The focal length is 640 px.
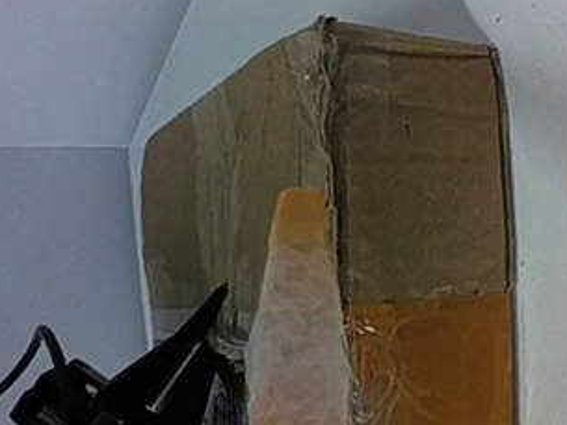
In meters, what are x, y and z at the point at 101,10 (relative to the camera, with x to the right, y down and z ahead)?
(-0.184, -0.204, 0.607)

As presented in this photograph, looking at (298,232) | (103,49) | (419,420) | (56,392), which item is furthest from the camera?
(103,49)

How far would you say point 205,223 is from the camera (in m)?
0.304

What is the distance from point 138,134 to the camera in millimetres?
820

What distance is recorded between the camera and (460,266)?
204 millimetres

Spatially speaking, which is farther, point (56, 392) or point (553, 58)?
point (56, 392)

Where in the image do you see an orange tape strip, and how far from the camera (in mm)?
[445, 383], 199 mm

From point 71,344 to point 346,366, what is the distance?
0.718 meters

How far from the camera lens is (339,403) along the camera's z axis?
0.319 feet

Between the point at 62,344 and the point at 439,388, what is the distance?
2.124 ft

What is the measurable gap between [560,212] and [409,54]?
7.2 centimetres

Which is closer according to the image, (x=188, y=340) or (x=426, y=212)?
(x=426, y=212)

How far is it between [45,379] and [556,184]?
228 mm

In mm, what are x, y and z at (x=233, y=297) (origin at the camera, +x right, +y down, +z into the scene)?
(-21, 36, 271)

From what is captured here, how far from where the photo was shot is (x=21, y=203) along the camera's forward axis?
796 mm

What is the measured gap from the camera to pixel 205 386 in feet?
0.885

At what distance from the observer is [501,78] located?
219 mm

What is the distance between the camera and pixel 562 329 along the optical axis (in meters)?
0.195
